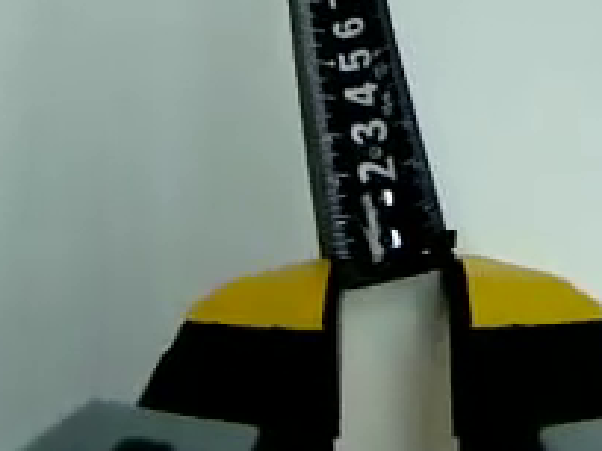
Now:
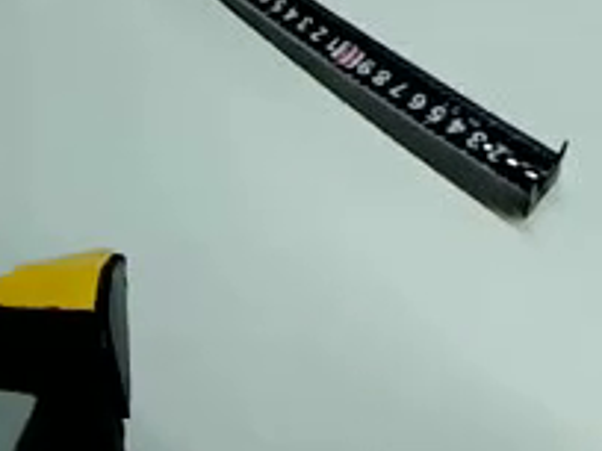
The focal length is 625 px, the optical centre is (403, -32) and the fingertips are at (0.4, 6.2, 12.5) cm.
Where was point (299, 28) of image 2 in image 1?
out of view
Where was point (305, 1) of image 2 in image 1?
out of view
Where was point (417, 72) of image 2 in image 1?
out of view
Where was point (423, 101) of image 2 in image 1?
[345, 3]
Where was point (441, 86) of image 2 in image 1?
out of view
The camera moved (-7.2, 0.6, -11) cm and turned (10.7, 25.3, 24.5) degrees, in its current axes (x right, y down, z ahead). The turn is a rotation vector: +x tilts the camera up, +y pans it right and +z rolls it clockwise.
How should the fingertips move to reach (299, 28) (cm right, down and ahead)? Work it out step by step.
In image 1: out of view, so can't triangulate
Estimated depth ≈ 28.5 cm
Right of the camera = (x - centre x) · depth / focal length = (299 - 403) · 28.5 / 625 = -4.7 cm
Down from the camera = (y - centre y) · depth / focal length = (28 - (-32)) · 28.5 / 625 = 2.7 cm
From the fingertips = (right, down, depth) - fingertips = (-4.7, 2.7, 28.5) - (0.4, 6.2, 12.5) = (-5.1, -3.5, 16.0) cm
If I closed now, would that point be between the fingertips? no
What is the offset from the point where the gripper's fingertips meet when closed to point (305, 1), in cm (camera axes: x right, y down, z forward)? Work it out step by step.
In image 1: out of view, so can't triangulate
Estimated depth ≈ 29.2 cm
Right of the camera = (x - centre x) · depth / focal length = (305 - 403) · 29.2 / 625 = -4.6 cm
Down from the camera = (y - centre y) · depth / focal length = (1 - (-32)) · 29.2 / 625 = 1.5 cm
From the fingertips = (right, down, depth) - fingertips = (-4.6, 1.5, 29.2) - (0.4, 6.2, 12.5) = (-5.0, -4.7, 16.7) cm
If I closed now, would that point be between the fingertips? no
